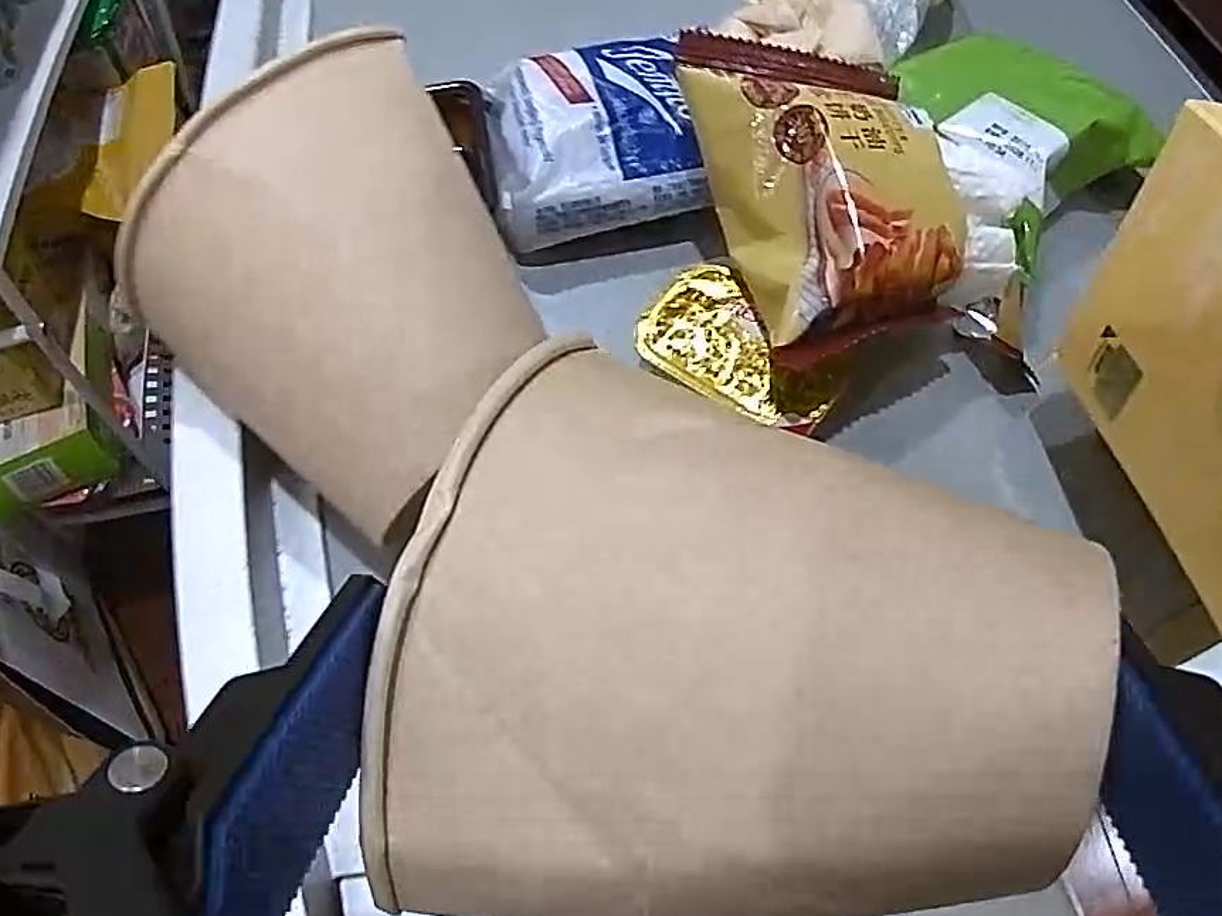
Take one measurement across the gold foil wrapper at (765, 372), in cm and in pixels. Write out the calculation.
Real size ≈ 4.9 cm
Edge pixels: (661, 295), (825, 416)
Apparent size = √((825 − 661)² + (416 − 295)²) = 204 px
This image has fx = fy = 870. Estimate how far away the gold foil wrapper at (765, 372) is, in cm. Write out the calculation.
Depth = focal length × real size ÷ apparent size = 870 × 4.9 ÷ 204 = 20.9 cm
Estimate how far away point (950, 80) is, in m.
0.245
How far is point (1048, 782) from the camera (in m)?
0.089
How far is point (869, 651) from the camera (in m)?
0.096
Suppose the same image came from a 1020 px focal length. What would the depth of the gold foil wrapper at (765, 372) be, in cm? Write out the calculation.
Depth = focal length × real size ÷ apparent size = 1020 × 4.9 ÷ 204 = 24.5 cm
